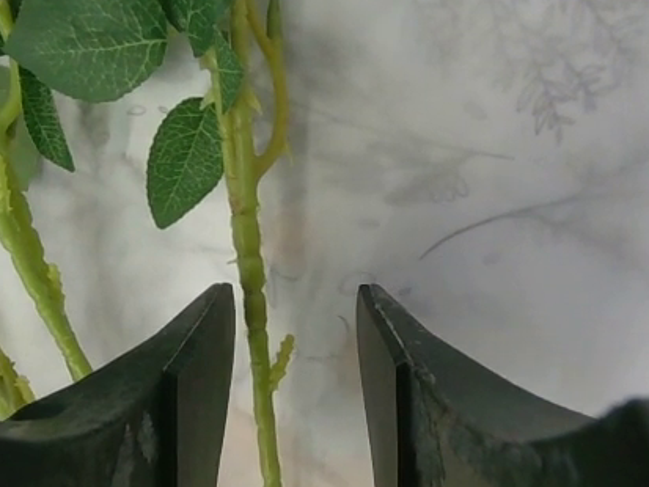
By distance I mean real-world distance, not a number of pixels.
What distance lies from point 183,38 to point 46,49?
3.5 centimetres

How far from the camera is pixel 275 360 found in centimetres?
16.6

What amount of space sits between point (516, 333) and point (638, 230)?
0.04 meters

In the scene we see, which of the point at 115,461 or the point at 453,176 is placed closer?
the point at 115,461

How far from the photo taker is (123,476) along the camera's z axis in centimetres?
6.0

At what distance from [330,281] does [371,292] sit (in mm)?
23

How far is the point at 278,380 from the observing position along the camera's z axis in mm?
160

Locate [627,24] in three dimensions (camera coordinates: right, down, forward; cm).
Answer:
(6.3, -4.5, 12.8)

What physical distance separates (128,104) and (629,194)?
13.0cm

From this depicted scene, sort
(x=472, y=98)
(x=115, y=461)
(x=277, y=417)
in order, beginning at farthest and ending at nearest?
(x=277, y=417)
(x=472, y=98)
(x=115, y=461)

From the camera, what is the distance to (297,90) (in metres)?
0.15

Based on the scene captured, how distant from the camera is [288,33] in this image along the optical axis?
6.00 inches

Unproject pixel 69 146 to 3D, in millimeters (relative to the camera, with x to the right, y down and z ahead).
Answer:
(-76, -29, 180)

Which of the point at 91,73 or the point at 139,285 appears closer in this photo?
the point at 91,73

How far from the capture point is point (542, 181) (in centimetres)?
13.7

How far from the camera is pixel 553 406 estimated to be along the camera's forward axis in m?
0.08

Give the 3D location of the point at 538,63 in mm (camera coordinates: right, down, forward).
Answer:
(47, -39, 134)

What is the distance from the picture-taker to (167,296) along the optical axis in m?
0.17

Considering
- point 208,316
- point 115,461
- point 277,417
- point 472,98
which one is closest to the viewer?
point 115,461

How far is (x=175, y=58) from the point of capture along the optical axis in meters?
0.16

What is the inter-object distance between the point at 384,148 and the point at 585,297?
0.06 m

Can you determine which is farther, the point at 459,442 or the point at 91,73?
the point at 91,73

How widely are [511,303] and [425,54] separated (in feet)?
0.20
